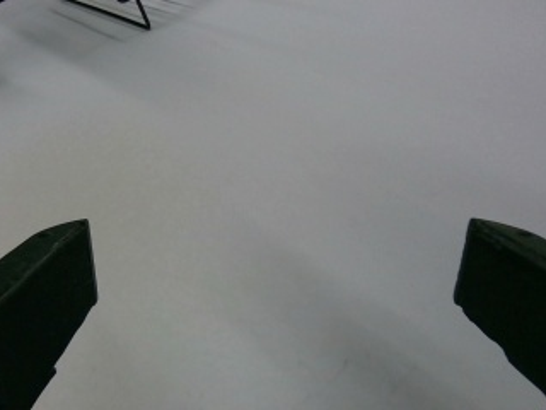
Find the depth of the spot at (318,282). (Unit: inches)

6.6 in.

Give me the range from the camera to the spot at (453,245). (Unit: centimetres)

That's 17.2 cm.

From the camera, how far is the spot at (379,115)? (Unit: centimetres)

I'd estimate 23.0 cm.

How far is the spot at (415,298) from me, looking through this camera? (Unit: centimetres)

15.9 cm or so.

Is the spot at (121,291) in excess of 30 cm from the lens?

no

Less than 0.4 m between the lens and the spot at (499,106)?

yes

